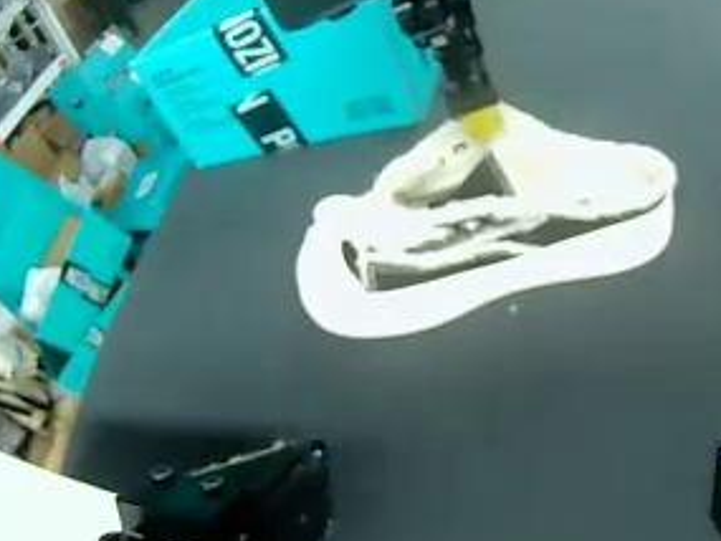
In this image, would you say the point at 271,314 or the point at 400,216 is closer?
the point at 400,216

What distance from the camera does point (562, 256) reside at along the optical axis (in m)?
0.314

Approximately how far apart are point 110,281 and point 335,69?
1097 mm

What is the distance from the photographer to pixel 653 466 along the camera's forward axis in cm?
24.4

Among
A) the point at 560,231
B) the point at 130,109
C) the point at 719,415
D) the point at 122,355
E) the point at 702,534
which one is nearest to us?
the point at 702,534

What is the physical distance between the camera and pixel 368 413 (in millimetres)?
340

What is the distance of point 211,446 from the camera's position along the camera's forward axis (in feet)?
1.235

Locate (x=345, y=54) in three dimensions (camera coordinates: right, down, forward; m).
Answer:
(-0.022, -0.188, 0.449)

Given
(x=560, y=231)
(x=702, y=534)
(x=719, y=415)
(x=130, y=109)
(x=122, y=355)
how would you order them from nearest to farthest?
(x=702, y=534) < (x=719, y=415) < (x=560, y=231) < (x=122, y=355) < (x=130, y=109)

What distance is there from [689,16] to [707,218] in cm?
31.6

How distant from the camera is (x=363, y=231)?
1.103 ft

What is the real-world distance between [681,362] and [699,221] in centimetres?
11.4

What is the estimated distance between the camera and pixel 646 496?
0.237 meters

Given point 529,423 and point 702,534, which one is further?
point 529,423

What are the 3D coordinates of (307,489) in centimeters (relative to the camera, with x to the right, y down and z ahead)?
(-1.2, 4.2, 9.9)

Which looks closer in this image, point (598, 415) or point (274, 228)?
point (598, 415)

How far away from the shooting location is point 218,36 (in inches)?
18.05

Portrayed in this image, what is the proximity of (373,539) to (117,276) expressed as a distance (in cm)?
125.8

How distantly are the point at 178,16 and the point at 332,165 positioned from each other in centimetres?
28.7

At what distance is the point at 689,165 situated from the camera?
349mm

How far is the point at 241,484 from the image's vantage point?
86 millimetres

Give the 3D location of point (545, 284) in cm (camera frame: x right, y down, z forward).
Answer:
(12.2, 0.9, 33.9)

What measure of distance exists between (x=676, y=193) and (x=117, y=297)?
1.358m
